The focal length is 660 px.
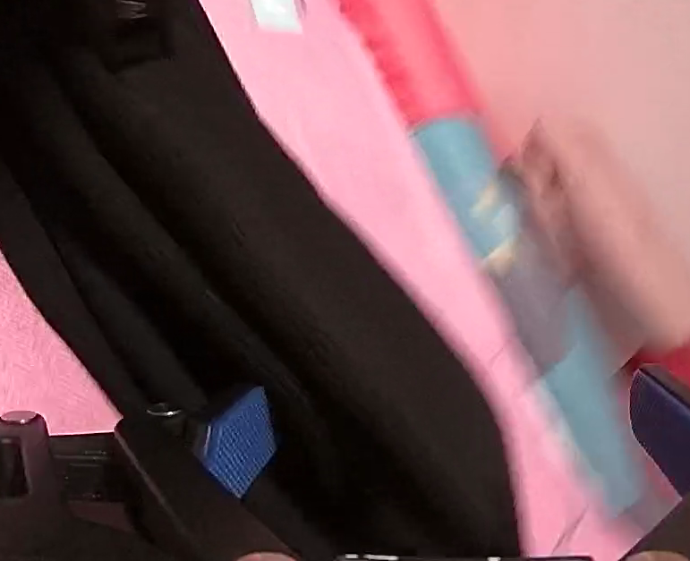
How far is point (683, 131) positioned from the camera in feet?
4.305

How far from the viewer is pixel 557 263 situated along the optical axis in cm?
114.7

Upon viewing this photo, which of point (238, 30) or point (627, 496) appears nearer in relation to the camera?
point (238, 30)

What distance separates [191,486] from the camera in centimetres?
7.8

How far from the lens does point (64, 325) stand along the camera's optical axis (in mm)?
126

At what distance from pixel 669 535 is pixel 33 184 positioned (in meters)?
0.128

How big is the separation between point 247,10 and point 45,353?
0.678 ft

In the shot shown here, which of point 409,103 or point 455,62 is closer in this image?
point 409,103

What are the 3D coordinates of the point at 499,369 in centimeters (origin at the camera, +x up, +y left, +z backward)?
(-4.8, -8.2, -35.4)

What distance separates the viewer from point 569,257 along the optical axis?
3.795ft

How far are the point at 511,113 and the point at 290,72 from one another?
122.9 cm

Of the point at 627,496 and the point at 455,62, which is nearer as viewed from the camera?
the point at 627,496

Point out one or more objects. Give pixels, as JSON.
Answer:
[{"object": "pants", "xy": [268, 214]}]

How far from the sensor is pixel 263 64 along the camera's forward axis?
272 mm

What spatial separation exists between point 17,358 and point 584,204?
111.5 centimetres

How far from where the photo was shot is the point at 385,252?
29.9 centimetres

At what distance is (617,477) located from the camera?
0.867m

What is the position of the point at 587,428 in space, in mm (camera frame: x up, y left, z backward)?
(-207, -323, -861)
